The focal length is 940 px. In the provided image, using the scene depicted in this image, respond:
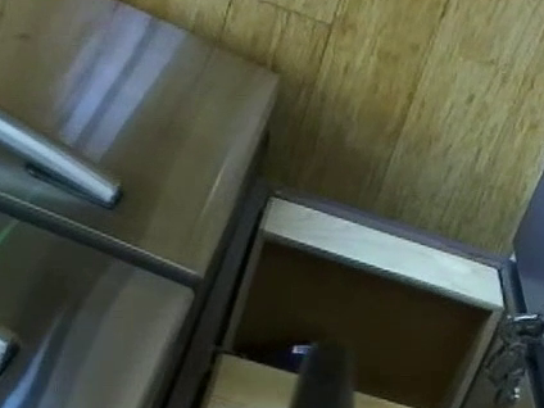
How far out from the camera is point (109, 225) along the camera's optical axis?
793mm

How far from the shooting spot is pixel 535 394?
0.973 meters

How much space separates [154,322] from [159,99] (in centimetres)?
42.4

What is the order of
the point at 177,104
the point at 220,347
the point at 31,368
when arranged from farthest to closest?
the point at 177,104 > the point at 220,347 > the point at 31,368

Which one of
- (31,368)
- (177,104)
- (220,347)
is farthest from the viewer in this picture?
(177,104)

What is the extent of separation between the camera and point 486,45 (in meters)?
1.280

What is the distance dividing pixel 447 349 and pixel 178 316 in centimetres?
58.1

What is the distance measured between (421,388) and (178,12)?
0.599m

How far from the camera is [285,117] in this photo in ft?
4.458

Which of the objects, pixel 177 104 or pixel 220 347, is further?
pixel 177 104

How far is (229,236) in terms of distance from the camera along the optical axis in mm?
961

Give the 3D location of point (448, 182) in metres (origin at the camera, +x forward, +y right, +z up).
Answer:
(1.366, 0.259, 0.032)

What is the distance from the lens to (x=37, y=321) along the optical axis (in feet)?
2.138

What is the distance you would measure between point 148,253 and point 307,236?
43.7cm

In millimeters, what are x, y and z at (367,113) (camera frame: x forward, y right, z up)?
(1340, 137, 127)

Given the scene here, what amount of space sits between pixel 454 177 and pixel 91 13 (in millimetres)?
534

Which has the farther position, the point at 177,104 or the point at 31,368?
the point at 177,104

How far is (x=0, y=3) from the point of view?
115.8cm

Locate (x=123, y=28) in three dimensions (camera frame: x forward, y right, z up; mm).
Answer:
(1223, -175, 212)

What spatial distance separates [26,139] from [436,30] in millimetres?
663

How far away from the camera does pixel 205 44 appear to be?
4.244ft

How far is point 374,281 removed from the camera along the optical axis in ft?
3.858
